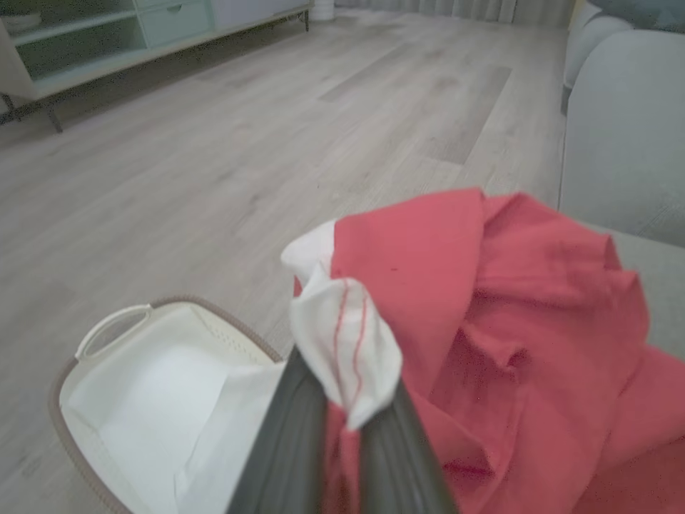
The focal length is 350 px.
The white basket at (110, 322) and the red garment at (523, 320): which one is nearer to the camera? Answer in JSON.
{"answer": "red garment"}
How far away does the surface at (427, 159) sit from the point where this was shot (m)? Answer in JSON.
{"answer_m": 1.173}
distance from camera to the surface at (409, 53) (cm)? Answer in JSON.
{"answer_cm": 214.9}
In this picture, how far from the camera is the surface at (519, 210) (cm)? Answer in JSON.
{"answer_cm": 17.0}
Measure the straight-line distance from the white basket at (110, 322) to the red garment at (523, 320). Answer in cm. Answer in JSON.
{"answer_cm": 55.0}
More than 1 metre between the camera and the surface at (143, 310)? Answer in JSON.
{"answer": false}
